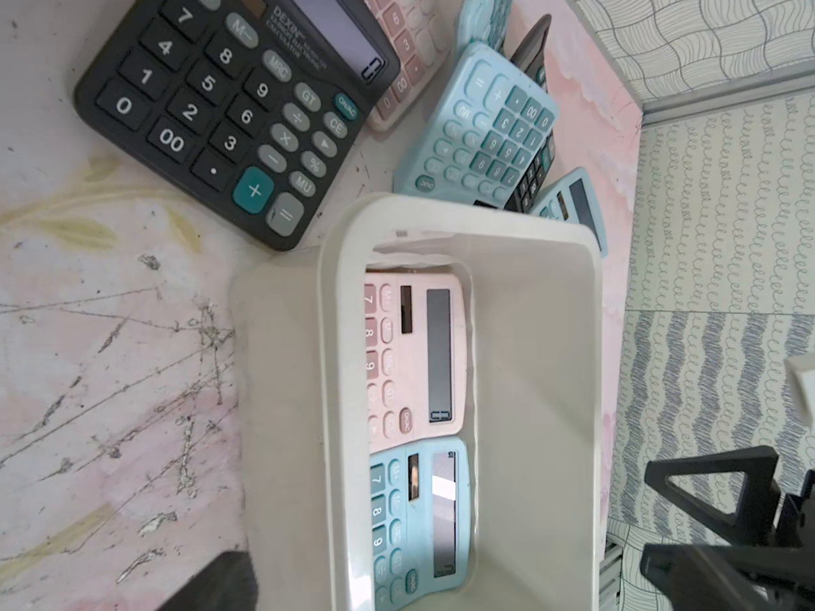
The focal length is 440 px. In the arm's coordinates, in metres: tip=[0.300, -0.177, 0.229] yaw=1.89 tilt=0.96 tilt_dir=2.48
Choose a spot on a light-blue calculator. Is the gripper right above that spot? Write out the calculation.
Light-blue calculator: at (491, 123)
Going straight down, the gripper lands at: (151, 429)
Error right in the picture: about 0.200 m
Error up in the picture: about 0.193 m
Picture right, in the arm's axes = (cos(yaw), sin(yaw)) = (cos(1.89), sin(1.89)) = (-0.314, 0.949)
Picture up, in the arm's axes = (-sin(yaw), cos(yaw)) = (-0.949, -0.314)
Move = error right * picture right + error up * picture up = 0.200 * (-0.314, 0.949) + 0.193 * (-0.949, -0.314) = (-0.246, 0.129) m
Target = tip + move = (0.300, -0.177) + (-0.246, 0.129) = (0.054, -0.048) m
Distance to move = sqrt((-0.246)^2 + 0.129^2) = 0.278 m
Lined up (within 0.02 m)? 0.278 >= 0.02, so no
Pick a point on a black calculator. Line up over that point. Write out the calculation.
Black calculator: at (241, 74)
Going straight down, the gripper lands at: (151, 429)
Error right in the picture: about 0.034 m
Error up in the picture: about 0.176 m
Picture right, in the arm's axes = (cos(yaw), sin(yaw)) = (cos(1.89), sin(1.89)) = (-0.314, 0.949)
Picture up, in the arm's axes = (-sin(yaw), cos(yaw)) = (-0.949, -0.314)
Move = error right * picture right + error up * picture up = 0.034 * (-0.314, 0.949) + 0.176 * (-0.949, -0.314) = (-0.178, -0.023) m
Target = tip + move = (0.300, -0.177) + (-0.178, -0.023) = (0.122, -0.200) m
Distance to move = sqrt((-0.178)^2 + (-0.023)^2) = 0.179 m
Lined up already (within 0.02 m)? 0.179 >= 0.02, so no
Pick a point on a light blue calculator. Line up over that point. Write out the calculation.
Light blue calculator: at (421, 474)
Going straight down, the gripper lands at: (151, 429)
Error right in the picture: about 0.168 m
Error up in the picture: about -0.058 m
Picture right, in the arm's axes = (cos(yaw), sin(yaw)) = (cos(1.89), sin(1.89)) = (-0.314, 0.949)
Picture up, in the arm's axes = (-sin(yaw), cos(yaw)) = (-0.949, -0.314)
Move = error right * picture right + error up * picture up = 0.168 * (-0.314, 0.949) + (-0.058) * (-0.949, -0.314) = (0.002, 0.178) m
Target = tip + move = (0.300, -0.177) + (0.002, 0.178) = (0.302, 0.001) m
Distance to move = sqrt(0.002^2 + 0.178^2) = 0.178 m
Lined up already (within 0.02 m)? 0.178 >= 0.02, so no
